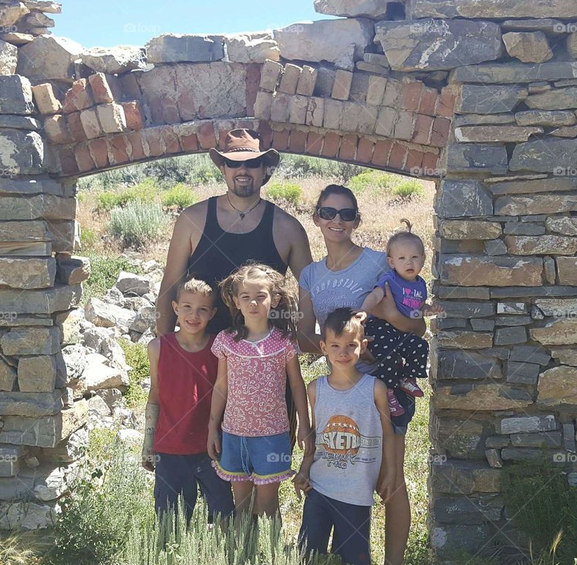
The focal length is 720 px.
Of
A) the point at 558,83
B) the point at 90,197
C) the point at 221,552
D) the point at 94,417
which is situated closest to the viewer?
the point at 221,552

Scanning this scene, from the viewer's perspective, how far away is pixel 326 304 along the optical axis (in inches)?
152

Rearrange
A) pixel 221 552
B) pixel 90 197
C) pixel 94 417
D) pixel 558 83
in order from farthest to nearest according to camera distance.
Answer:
pixel 90 197 > pixel 94 417 > pixel 558 83 > pixel 221 552

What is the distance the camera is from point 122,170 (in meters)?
19.1

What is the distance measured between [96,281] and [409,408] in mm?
7344

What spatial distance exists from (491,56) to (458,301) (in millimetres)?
1359

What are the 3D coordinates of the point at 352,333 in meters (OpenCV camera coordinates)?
(0.31, 0.25, 3.51)

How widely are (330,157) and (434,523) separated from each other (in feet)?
7.57

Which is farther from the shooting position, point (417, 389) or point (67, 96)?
point (67, 96)

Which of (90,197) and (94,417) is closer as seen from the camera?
(94,417)

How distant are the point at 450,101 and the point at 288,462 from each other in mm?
2229

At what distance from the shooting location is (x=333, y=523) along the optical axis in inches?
145

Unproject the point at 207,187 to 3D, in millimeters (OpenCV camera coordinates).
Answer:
(-1836, -2149, 16325)

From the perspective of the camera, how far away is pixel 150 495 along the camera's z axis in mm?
4704

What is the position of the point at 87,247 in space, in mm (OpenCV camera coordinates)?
(-3413, -596, 12222)

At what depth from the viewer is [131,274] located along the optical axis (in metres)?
9.98

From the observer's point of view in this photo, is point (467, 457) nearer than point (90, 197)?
Yes

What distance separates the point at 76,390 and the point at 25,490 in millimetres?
700

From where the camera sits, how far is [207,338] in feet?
13.2

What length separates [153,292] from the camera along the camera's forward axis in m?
9.85

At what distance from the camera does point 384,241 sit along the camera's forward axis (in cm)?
1165

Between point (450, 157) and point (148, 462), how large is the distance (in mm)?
2403

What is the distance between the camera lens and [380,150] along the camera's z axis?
449 centimetres
